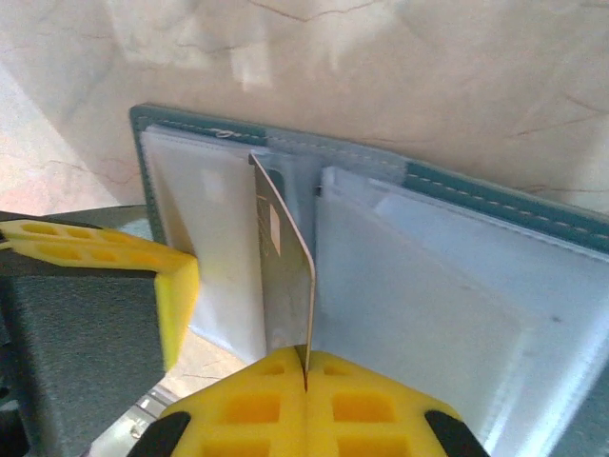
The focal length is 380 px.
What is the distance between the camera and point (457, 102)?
0.079m

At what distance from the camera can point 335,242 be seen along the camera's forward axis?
0.344 feet

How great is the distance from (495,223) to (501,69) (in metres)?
0.031

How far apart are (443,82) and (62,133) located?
163mm

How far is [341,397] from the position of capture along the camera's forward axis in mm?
70

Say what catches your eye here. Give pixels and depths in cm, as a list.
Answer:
- dark credit card (285, 271): 9.7 cm
- table (381, 57): 8.2 cm
- open card holder (428, 286): 9.4 cm

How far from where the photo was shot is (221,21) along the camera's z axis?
0.099 meters

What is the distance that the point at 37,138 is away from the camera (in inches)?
7.10

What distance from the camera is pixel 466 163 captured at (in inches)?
3.27

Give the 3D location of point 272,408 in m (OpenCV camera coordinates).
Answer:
(-0.005, 0.034, 0.070)

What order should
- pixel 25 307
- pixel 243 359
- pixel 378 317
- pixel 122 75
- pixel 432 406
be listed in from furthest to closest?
pixel 243 359
pixel 122 75
pixel 378 317
pixel 25 307
pixel 432 406

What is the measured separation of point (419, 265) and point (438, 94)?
1.58 inches

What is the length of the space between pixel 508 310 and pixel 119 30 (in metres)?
0.140

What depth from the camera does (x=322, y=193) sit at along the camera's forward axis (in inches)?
4.00

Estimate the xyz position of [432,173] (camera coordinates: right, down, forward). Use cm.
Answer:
(3.0, -1.3, 8.5)

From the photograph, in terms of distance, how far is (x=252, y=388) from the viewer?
0.233 ft

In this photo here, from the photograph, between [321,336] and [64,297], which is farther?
[321,336]

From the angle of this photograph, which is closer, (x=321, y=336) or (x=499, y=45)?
(x=499, y=45)
